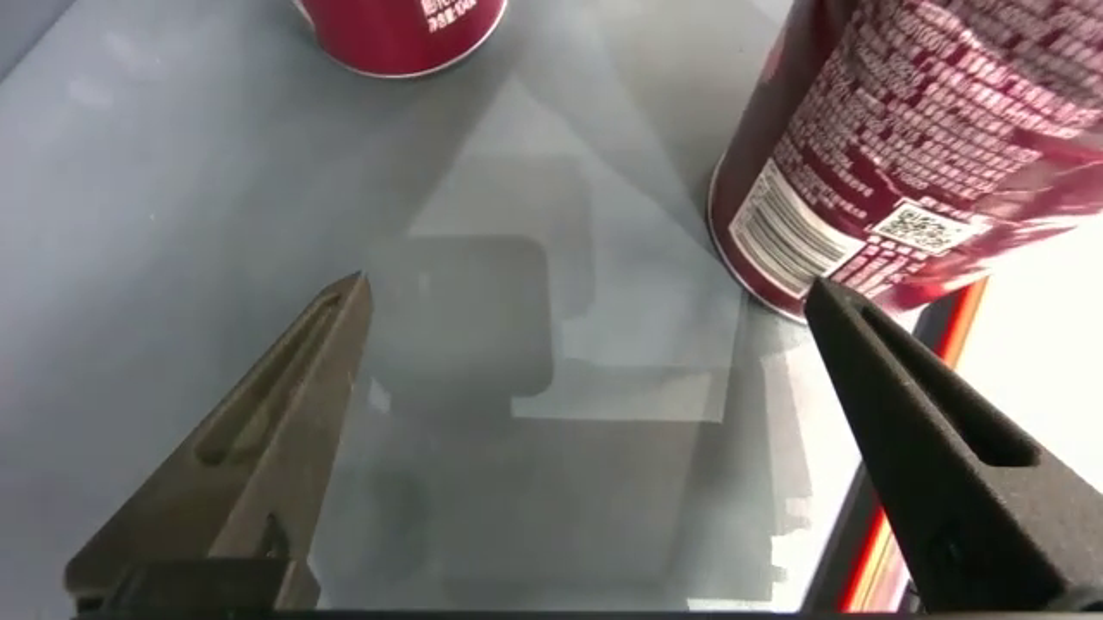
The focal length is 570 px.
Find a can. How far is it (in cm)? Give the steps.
Location: (388, 37)
Opposite edges: (317, 39), (486, 39)
Size in pixels = 486 − 317 = 169 px
Actual size ≈ 5.6 cm
Depth = focal length × actual size ÷ size in pixels = 570 × 5.6 ÷ 169 = 18.9 cm
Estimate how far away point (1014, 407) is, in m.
0.14
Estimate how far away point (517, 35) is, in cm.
18.8
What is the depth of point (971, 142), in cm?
8.1
